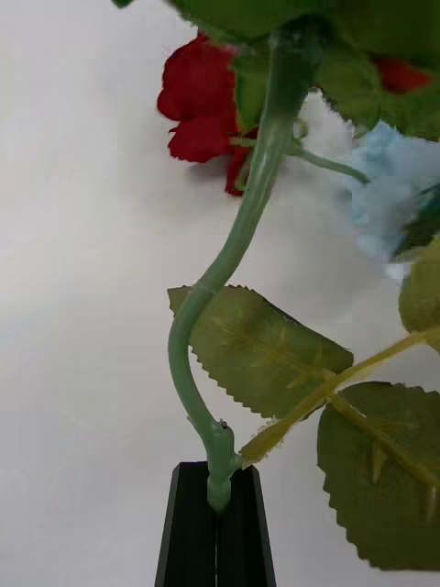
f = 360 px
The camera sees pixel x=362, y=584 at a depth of 254 mm.
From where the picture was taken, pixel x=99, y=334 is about 248 mm away.
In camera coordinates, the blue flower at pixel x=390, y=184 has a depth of 248 mm.
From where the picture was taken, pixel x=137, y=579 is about 250 mm away.
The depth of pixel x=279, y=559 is 252 mm.
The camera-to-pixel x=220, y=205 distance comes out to 249 mm.
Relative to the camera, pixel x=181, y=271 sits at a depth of 249 mm.
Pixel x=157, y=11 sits 247 mm from the camera.
